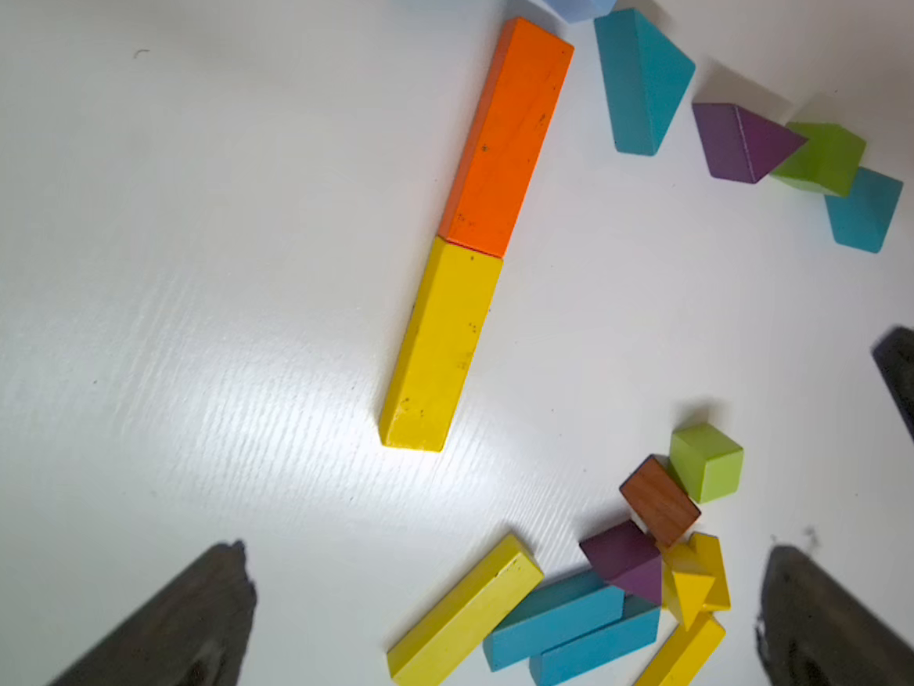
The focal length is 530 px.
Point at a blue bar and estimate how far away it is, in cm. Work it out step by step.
Location: (629, 634)
Edge pixels: (529, 667), (660, 612)
Apparent size = sqrt((660 - 529)^2 + (667 - 612)^2) = 142 px
Actual size: about 9.1 cm
Depth = focal length * actual size / apparent size = 530 * 9.1 / 142 = 34.0 cm
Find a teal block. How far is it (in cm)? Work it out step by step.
Location: (645, 66)
Edge pixels: (605, 87), (693, 73)
Apparent size = sqrt((693 - 605)^2 + (87 - 73)^2) = 89 px
Actual size: about 3.8 cm
Depth = focal length * actual size / apparent size = 530 * 3.8 / 89 = 22.6 cm
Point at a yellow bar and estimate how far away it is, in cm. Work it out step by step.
Location: (499, 582)
Edge pixels: (444, 598), (484, 639)
Apparent size = sqrt((484 - 444)^2 + (639 - 598)^2) = 57 px
Actual size: about 3.2 cm
Depth = focal length * actual size / apparent size = 530 * 3.2 / 57 = 29.8 cm
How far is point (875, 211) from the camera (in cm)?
30.3
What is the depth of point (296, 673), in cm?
26.0
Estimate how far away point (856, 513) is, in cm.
44.1
